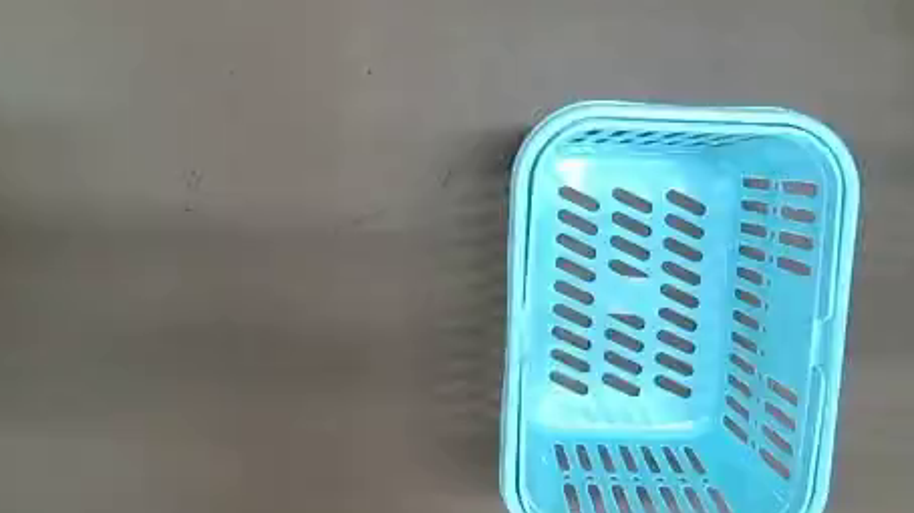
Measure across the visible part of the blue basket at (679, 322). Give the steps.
Real size ≈ 20.1 cm
Opposite edges: (505, 325), (843, 337)
Size in pixels = √((843 − 505)² + (337 − 325)²) = 338 px
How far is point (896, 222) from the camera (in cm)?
60.0
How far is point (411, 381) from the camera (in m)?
0.61
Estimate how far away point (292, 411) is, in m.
0.61
